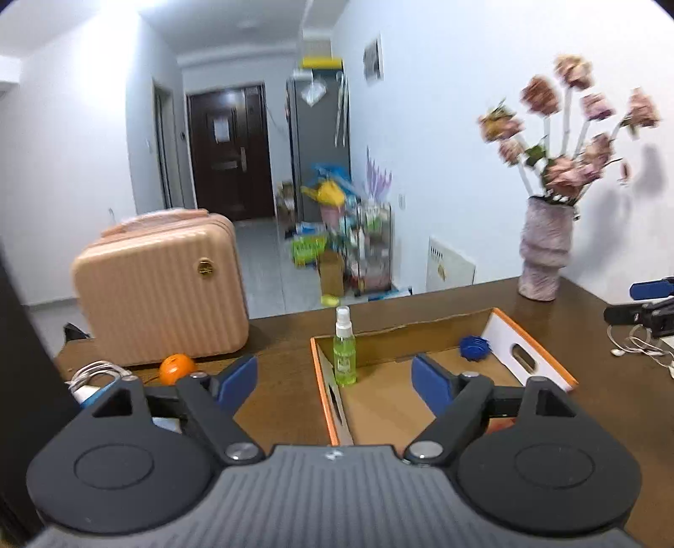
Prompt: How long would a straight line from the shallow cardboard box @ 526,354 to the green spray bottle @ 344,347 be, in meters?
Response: Straight line: 0.282m.

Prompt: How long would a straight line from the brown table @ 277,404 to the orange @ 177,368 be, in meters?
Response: Straight line: 0.165m.

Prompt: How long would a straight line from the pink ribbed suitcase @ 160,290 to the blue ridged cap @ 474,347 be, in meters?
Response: Straight line: 0.515m.

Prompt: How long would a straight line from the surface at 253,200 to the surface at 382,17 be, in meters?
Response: Straight line: 3.319m.

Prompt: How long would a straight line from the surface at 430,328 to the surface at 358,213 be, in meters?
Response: Straight line: 1.644m.

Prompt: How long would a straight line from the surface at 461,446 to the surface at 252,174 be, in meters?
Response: Straight line: 4.668m.

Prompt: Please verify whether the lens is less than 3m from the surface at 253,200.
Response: No.

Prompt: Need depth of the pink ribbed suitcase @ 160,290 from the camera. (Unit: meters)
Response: It's about 0.438m away.

